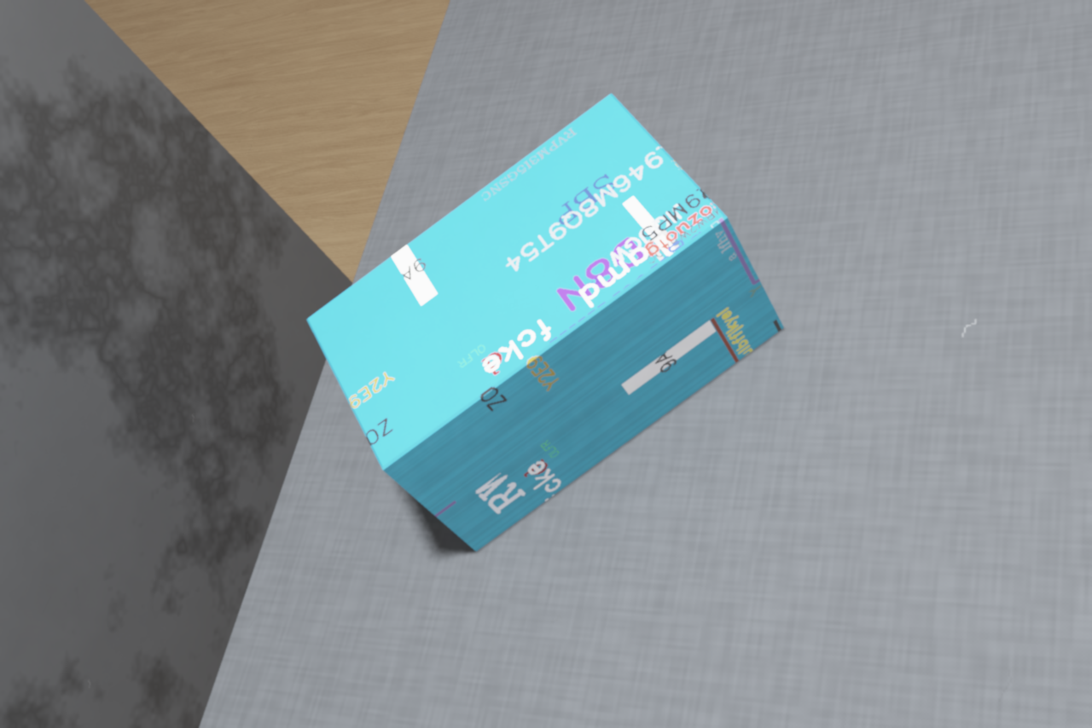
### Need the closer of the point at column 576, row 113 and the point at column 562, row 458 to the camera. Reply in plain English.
I'd say the point at column 562, row 458.

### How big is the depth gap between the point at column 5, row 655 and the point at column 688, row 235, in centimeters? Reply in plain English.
Roughly 32.4 cm.

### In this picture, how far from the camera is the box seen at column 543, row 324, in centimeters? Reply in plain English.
That's 40.8 cm.

